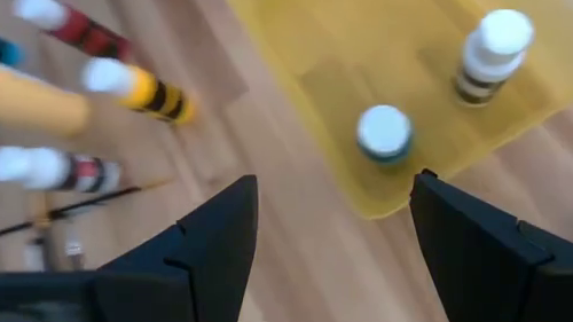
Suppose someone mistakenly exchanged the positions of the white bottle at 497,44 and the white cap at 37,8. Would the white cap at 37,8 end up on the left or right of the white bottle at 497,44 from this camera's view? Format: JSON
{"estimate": "right"}
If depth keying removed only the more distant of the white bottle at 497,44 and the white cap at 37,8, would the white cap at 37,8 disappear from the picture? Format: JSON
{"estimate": "yes"}
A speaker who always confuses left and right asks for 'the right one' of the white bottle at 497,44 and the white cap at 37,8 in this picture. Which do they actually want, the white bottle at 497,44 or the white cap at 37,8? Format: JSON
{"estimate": "the white cap"}
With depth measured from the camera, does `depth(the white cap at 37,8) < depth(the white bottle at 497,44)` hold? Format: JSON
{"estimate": "no"}
